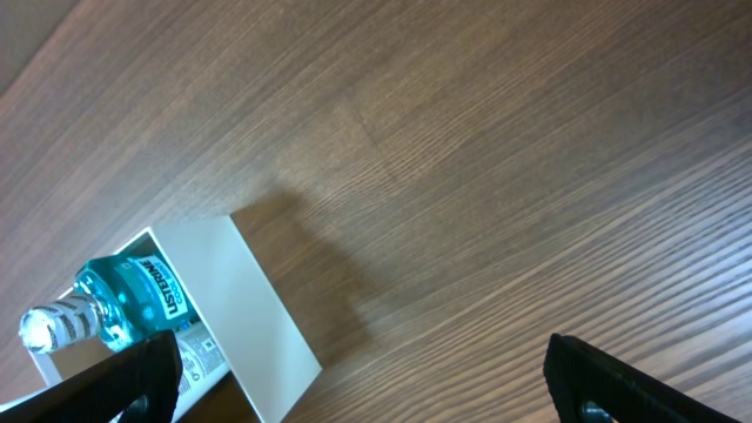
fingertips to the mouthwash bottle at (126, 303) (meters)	0.250
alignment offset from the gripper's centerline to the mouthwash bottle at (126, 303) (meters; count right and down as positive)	-0.177, 0.102
